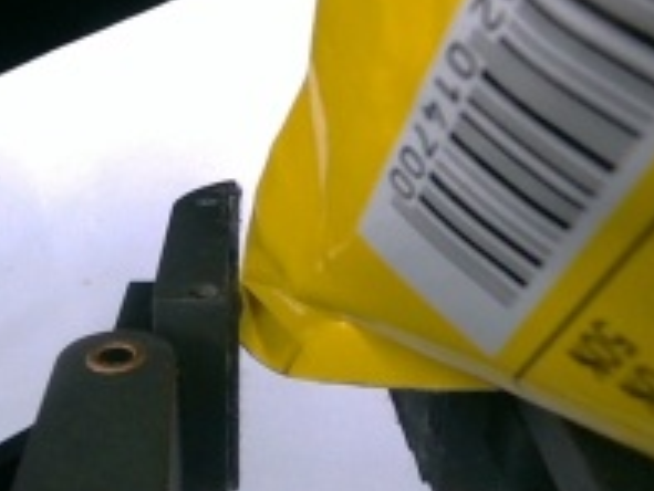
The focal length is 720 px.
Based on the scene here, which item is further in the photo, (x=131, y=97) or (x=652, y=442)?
(x=131, y=97)

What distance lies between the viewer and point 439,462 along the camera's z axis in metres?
0.084

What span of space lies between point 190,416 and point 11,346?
7.89 inches

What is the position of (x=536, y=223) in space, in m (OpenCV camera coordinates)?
(0.015, -0.002, 0.055)

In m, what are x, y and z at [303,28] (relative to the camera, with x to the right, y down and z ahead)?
(-0.012, -0.106, 0.348)

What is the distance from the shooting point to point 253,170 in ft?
0.958

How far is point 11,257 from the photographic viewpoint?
0.936 ft

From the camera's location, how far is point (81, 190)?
11.93 inches

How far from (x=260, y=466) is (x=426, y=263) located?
16.5cm

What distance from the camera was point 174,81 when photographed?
13.45 inches

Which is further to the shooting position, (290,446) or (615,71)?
(290,446)

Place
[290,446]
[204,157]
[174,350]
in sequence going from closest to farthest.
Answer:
[174,350] < [290,446] < [204,157]

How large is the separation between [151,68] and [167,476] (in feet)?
1.054

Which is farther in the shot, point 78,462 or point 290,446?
point 290,446

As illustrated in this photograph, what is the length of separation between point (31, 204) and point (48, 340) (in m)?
0.076

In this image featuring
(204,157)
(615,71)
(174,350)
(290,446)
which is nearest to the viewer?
(615,71)

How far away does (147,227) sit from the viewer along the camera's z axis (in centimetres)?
28.3

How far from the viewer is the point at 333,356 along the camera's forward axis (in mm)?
79

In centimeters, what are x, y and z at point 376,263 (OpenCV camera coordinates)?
(0.4, 0.2, 6.8)

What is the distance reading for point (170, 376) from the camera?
7.1cm

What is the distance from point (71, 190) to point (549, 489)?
0.887 feet

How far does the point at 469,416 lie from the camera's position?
0.268ft

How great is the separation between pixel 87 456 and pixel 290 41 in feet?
1.002
